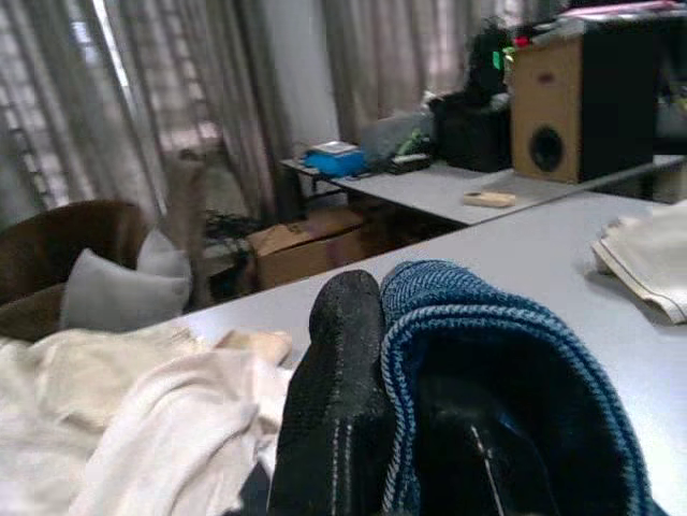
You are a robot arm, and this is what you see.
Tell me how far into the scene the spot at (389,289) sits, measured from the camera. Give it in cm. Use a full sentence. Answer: The spot at (389,289) appears at a camera distance of 8.1 cm.
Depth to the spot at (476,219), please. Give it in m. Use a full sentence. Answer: From where the picture was taken, the spot at (476,219) is about 0.888 m away.
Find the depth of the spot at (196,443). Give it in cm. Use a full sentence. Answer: Seen from the camera, the spot at (196,443) lies at a depth of 30.2 cm.
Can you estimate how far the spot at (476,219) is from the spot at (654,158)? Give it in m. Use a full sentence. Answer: As the crow flies, the spot at (654,158) to the spot at (476,219) is 0.485 m.
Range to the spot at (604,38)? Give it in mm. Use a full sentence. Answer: The depth of the spot at (604,38) is 882 mm.
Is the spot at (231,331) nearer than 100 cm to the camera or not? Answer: yes
